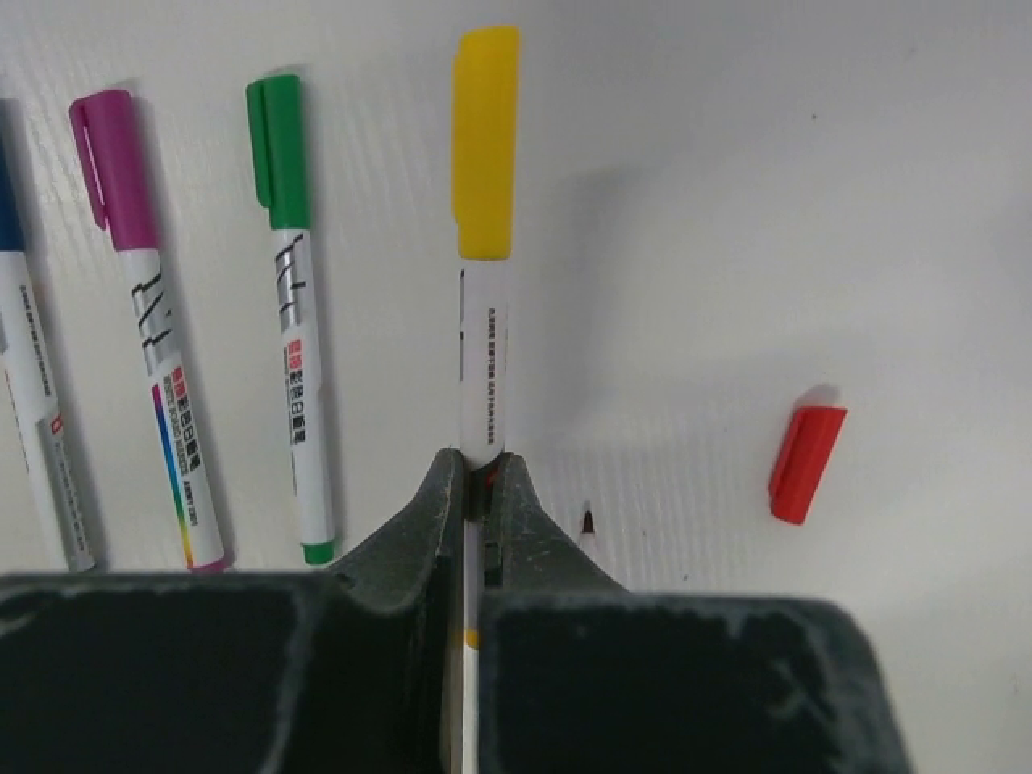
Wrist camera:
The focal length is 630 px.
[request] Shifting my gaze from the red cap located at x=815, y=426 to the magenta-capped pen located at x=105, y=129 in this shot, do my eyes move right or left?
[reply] left
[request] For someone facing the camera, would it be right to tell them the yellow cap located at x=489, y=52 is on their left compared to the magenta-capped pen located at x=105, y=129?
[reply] yes
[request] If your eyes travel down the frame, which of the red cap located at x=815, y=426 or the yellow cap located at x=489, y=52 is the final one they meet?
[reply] the red cap
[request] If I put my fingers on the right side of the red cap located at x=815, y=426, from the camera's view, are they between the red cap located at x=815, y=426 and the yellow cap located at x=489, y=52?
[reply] no
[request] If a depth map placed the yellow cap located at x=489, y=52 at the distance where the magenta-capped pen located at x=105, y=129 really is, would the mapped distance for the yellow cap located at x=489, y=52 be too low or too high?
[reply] too high
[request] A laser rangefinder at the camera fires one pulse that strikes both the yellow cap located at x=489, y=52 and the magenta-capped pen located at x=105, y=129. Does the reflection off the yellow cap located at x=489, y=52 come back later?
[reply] no
